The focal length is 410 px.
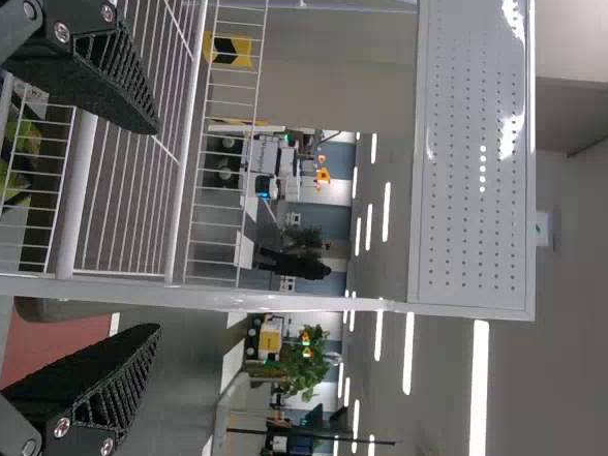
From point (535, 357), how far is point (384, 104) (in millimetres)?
1965

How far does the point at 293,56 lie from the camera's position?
5.665 feet

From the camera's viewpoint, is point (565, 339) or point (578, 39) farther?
point (565, 339)

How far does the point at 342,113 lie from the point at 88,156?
1.99m

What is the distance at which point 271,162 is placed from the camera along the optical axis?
466.0 cm

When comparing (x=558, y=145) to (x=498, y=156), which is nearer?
(x=498, y=156)

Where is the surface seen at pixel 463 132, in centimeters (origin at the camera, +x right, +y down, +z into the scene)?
(24.5, -14.7, 61.6)

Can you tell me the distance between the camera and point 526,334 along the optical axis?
2757 mm

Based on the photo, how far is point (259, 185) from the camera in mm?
4674

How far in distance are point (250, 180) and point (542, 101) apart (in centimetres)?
331.8

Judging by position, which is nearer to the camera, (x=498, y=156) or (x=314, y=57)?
(x=498, y=156)

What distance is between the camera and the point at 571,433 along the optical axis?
7.455ft

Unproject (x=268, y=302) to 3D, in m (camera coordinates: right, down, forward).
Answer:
(-0.030, 0.063, 0.347)

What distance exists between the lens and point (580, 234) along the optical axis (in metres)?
2.30

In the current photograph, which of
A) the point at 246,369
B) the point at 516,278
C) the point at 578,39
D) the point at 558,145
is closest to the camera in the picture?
the point at 516,278

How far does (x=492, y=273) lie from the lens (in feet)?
1.93

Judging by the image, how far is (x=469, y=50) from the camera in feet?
2.08

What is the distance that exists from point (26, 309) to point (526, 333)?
9.741 feet

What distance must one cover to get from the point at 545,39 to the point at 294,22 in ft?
3.55

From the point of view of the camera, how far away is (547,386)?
8.233ft

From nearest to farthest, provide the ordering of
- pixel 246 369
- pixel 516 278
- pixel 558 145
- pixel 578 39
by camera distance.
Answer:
pixel 516 278, pixel 578 39, pixel 558 145, pixel 246 369

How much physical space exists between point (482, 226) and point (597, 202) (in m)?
2.10

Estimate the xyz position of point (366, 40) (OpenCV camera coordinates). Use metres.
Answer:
(0.267, -0.800, 1.719)
